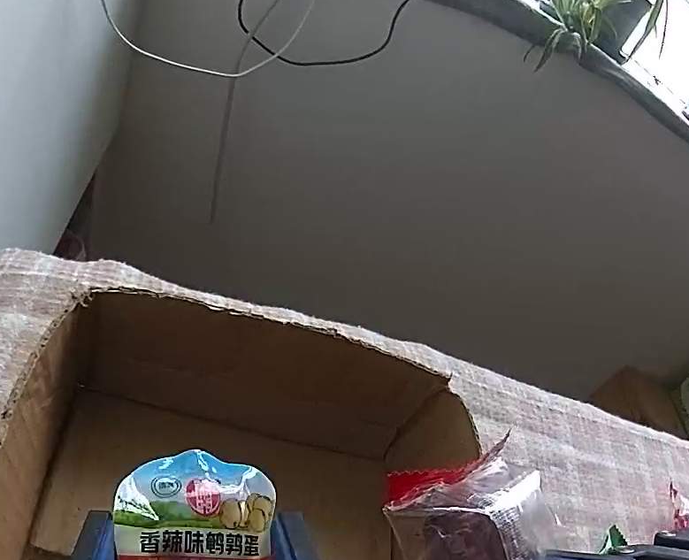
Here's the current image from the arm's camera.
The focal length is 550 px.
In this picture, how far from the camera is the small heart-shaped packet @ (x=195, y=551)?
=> 10.2 cm
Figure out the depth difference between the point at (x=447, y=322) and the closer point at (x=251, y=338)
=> 63.9 cm
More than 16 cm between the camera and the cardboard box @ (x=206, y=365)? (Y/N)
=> Y
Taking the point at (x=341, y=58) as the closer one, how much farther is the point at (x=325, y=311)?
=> 23.7 cm
